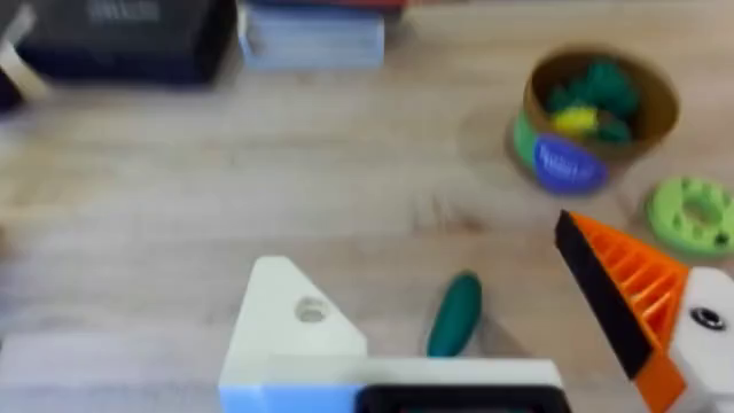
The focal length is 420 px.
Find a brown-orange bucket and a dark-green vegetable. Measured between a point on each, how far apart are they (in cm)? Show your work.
Brown-orange bucket: pixel (591, 109), depth ≈ 38.1 cm
Dark-green vegetable: pixel (455, 312), depth ≈ 36.5 cm
Offset in the image plane ≈ 22.1 cm
Depth offset = 38.1 − 36.5 = 1.6 cm
Total distance = √(offset in the image plane² + depth offset²) = √(22.1² + 1.6²) = 22.2 cm
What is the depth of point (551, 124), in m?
0.378
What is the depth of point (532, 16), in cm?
60.7
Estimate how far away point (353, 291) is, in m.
0.404
